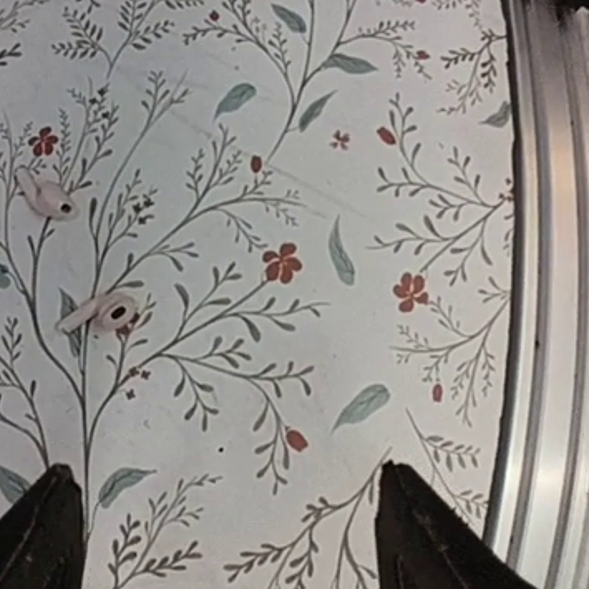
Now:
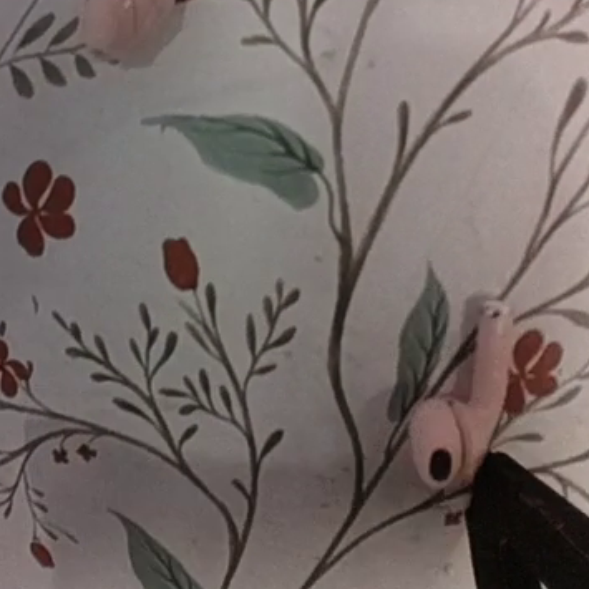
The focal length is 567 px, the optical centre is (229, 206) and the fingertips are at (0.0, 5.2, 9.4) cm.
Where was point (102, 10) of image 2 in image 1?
out of view
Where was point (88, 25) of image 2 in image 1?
out of view
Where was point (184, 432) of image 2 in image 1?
out of view
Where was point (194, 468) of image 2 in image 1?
[7, 416]
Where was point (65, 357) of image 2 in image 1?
out of view
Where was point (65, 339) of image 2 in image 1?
out of view
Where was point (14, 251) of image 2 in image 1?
out of view
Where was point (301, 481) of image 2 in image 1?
[53, 402]
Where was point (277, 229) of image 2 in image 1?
[0, 298]
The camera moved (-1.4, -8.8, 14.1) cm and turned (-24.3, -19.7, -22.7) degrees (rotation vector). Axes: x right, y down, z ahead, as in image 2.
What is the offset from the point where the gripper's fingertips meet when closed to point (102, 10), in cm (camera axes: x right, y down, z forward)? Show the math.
Same point in image 1: out of view, so can't triangulate
Depth: about 8.3 cm
Right of the camera: about -2.0 cm
Down from the camera: about -3.0 cm
Offset = (right, down, depth) - fingertips = (-2.0, -3.0, 8.3) - (0.0, 5.2, 9.4) = (-2.0, -8.2, -1.1) cm
If I closed now, would that point be between the fingertips? no
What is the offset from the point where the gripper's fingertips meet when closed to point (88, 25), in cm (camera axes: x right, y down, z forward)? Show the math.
Same point in image 1: out of view, so can't triangulate
Depth: about 8.6 cm
Right of the camera: about -2.2 cm
Down from the camera: about -2.9 cm
Offset = (right, down, depth) - fingertips = (-2.2, -2.9, 8.6) - (0.0, 5.2, 9.4) = (-2.2, -8.1, -0.8) cm
If I closed now, would that point be between the fingertips? no
